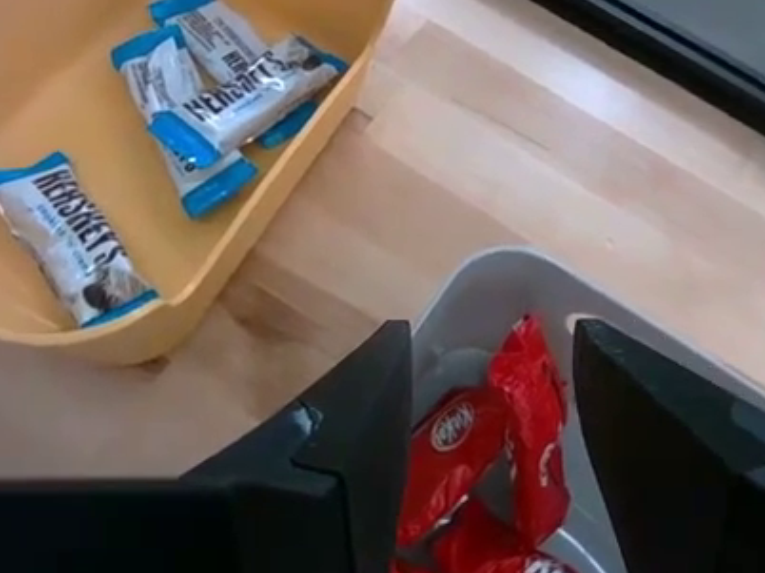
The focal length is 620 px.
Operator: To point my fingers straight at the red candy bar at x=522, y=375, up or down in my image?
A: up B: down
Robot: B
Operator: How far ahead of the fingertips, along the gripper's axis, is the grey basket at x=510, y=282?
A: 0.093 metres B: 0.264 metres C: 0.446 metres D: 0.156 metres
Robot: A
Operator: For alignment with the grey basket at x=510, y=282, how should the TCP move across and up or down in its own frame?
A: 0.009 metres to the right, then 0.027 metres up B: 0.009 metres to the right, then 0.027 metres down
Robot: B
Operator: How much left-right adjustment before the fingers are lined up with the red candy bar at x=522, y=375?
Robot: 0.012 metres to the right
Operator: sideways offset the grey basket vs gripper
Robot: 0.009 metres to the right
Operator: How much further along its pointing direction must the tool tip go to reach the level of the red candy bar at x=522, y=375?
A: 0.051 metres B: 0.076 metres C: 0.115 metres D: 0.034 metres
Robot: B
